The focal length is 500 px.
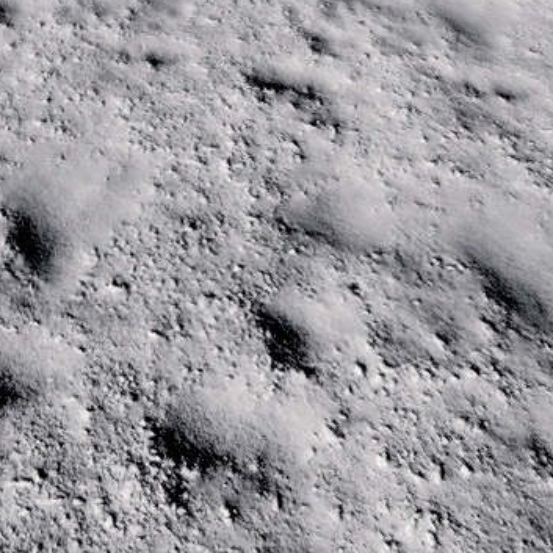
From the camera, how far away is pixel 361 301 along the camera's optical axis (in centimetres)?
409

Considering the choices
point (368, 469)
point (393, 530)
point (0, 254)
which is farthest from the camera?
point (0, 254)

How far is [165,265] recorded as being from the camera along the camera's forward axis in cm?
426

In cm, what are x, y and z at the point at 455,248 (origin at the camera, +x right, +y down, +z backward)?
(159, -25, -445)

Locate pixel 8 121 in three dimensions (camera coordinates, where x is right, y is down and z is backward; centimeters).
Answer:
(-285, -165, -532)

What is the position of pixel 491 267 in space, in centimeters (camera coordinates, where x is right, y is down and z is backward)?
(186, -8, -433)

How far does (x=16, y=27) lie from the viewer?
20.6 feet

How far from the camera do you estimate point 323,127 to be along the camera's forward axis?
536 centimetres

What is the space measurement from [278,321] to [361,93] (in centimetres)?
316

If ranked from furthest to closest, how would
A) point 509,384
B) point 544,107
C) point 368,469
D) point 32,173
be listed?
point 544,107 > point 32,173 > point 509,384 > point 368,469

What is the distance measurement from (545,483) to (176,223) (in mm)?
3471

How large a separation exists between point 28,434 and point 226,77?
429 cm

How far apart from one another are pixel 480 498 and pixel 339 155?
11.0 ft

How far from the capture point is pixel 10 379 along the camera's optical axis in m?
3.63

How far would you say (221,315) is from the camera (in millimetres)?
3991

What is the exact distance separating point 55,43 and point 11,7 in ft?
3.62

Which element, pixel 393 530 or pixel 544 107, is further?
pixel 544 107

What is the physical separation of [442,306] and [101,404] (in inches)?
107

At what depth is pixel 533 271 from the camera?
4.31 m

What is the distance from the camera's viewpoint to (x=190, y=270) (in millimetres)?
4245

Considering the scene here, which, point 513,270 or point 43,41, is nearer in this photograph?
point 513,270

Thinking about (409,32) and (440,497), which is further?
(409,32)

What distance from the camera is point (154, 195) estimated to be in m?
4.75
